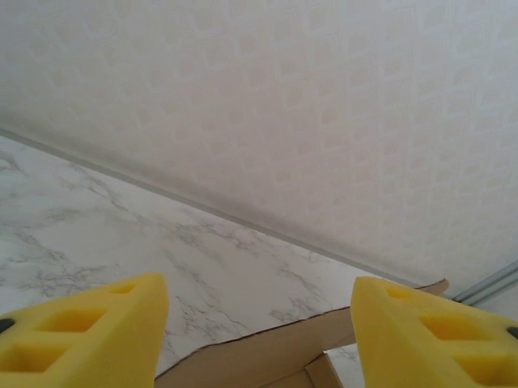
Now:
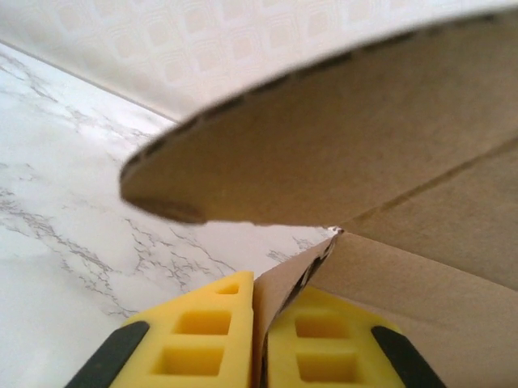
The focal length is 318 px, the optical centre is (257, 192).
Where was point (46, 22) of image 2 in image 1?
[118, 151]
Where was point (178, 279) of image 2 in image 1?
[210, 337]
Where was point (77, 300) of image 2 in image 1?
hidden
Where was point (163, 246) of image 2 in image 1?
[200, 314]
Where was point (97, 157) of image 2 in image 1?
[155, 251]
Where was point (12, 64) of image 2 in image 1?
[99, 185]
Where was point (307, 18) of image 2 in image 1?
[296, 146]
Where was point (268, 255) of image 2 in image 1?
[269, 313]
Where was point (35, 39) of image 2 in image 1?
[110, 161]
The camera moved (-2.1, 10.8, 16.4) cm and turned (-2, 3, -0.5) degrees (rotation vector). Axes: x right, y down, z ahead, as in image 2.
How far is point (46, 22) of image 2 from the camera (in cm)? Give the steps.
Same point in image 1: (118, 151)
Lens distortion: small
With the camera's turn undone = (118, 151) rotated by (2, -3, 0.5) degrees = (97, 137)
Parallax in y = 137 - 22 = 115 px
Pixels from centre = 137 - 192 = -55 px
Depth = (focal length * move down - pixels from centre * move ahead) / parallax = (318 * 10.8 - (-55) * 16.4) / 115 = (3434.4 - (-902)) / 115 = 4336.4 / 115 = 37.7 cm
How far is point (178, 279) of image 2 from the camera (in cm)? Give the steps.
Same point in image 1: (210, 337)
Lens distortion: small
With the camera's turn undone = (210, 337) rotated by (2, -3, 0.5) degrees = (192, 325)
Parallax in y = 325 - 279 = 46 px
Pixels from centre = 325 - 192 = 133 px
Depth = (focal length * move down - pixels from centre * move ahead) / parallax = (318 * 10.8 - 133 * 16.4) / 46 = (3434.4 - 2181.2) / 46 = 1253.2 / 46 = 27.2 cm
